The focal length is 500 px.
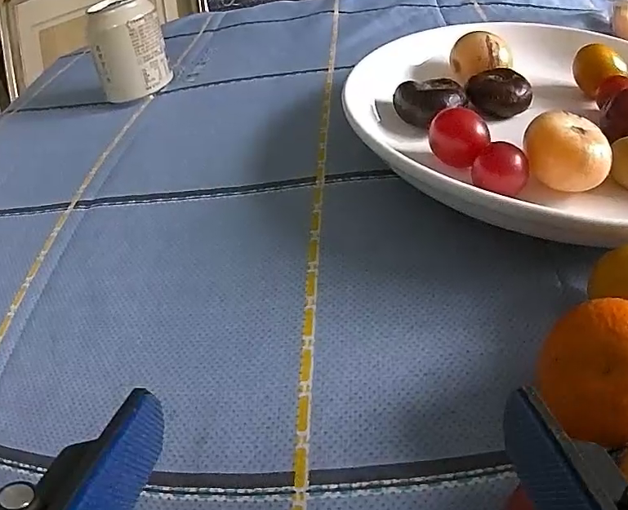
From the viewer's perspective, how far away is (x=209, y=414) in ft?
0.573

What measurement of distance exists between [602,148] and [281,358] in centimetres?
17.3

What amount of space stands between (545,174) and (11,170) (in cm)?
37.1

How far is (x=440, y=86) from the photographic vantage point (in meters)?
0.277

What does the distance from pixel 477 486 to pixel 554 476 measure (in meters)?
0.066

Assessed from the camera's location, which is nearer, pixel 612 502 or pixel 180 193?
pixel 612 502

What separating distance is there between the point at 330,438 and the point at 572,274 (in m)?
0.125

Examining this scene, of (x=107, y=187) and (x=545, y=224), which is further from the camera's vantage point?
(x=107, y=187)

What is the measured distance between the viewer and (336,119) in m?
0.324

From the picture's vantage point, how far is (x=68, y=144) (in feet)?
1.188

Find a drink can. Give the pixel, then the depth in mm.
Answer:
(128, 46), 370 mm

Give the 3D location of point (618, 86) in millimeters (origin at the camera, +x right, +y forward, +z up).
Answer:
(189, 259, 106)

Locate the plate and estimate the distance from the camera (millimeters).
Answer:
[577, 226], 170 millimeters

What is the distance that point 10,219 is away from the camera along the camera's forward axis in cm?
29.1

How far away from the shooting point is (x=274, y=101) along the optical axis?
1.174 ft

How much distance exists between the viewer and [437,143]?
24.0 centimetres

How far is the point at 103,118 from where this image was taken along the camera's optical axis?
1.274 ft

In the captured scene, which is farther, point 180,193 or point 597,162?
point 180,193

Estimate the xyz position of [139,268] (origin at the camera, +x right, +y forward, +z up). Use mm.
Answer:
(-87, 240, -6)
